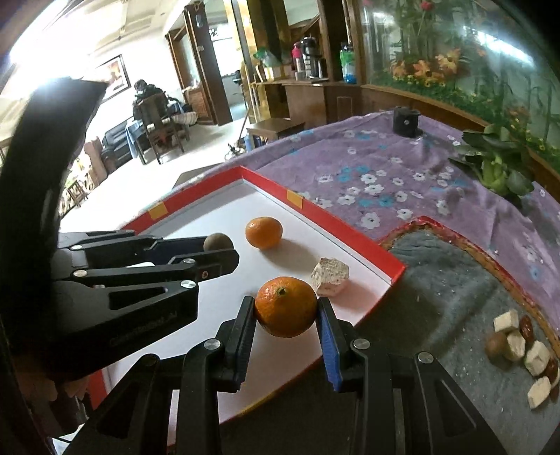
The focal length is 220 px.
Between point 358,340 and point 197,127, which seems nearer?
point 358,340

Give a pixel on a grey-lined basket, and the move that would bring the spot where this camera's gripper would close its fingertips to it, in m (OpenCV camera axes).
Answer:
[455, 266], offset (0.167, -0.020, 0.030)

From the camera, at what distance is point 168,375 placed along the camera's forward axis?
61 mm

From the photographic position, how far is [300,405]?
115 mm

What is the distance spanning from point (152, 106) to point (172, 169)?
97.8 centimetres

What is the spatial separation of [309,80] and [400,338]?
1655 millimetres

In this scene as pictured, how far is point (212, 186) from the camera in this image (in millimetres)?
286

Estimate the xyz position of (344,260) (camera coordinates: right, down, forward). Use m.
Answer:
(0.054, 0.011, 0.184)

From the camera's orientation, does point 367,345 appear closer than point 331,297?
Yes

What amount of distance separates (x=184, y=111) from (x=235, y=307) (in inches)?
165.24

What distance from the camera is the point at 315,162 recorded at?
1.054 ft

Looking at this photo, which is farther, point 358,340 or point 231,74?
point 231,74

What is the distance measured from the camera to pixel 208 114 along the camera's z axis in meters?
3.14

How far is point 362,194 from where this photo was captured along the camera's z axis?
0.26 m

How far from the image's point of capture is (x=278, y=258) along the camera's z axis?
0.636 ft

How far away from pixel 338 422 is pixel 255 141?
1670 mm

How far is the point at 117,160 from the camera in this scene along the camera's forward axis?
295.1cm

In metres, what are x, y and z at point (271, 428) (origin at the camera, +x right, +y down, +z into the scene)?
(-0.007, 0.119, 0.106)
